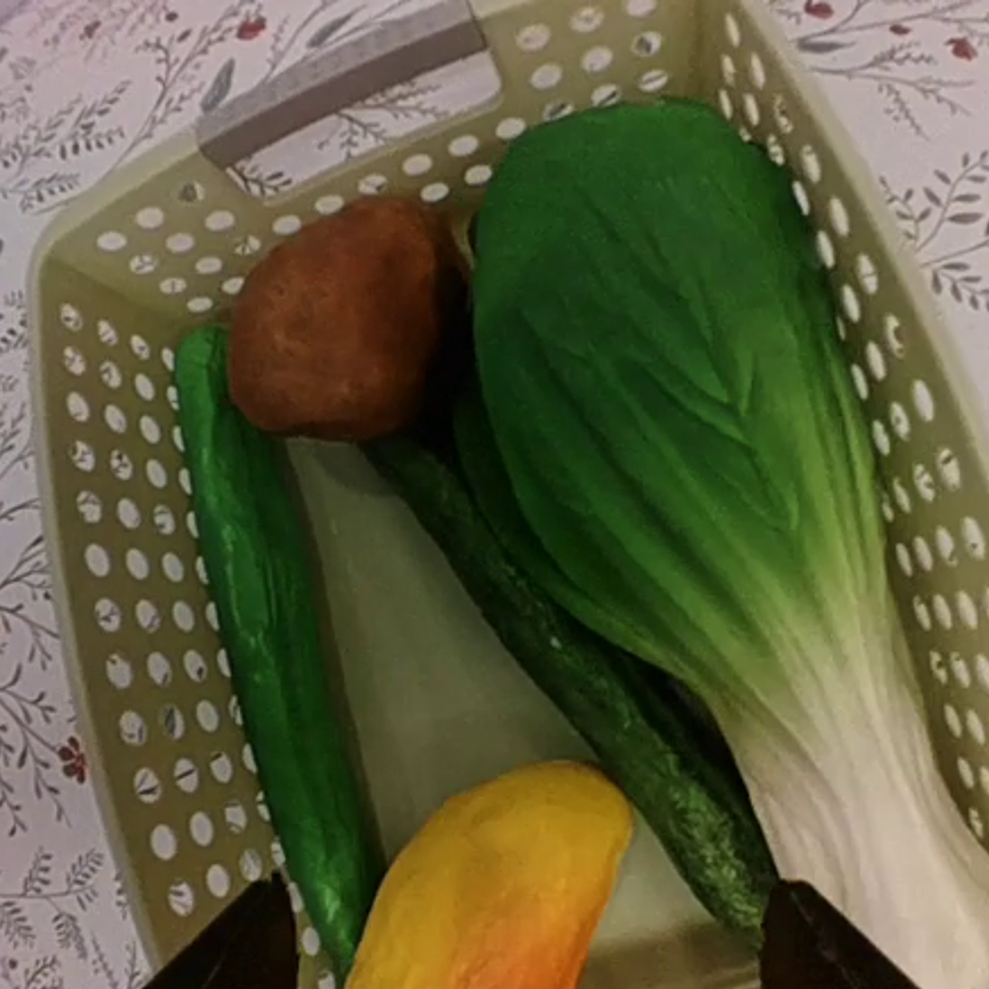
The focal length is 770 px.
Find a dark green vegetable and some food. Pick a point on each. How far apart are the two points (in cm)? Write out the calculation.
Dark green vegetable: pixel (250, 532), depth ≈ 21.6 cm
Food: pixel (492, 904), depth ≈ 17.0 cm
Difference across the image ≈ 11.4 cm
Depth difference = 21.6 − 17.0 = 4.6 cm
Straight-line distance = √(difference across the image² + depth difference²) = √(11.4² + 4.6²) = 12.3 cm
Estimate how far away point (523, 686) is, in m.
0.220
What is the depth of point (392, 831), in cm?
22.3
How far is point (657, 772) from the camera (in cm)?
18.6
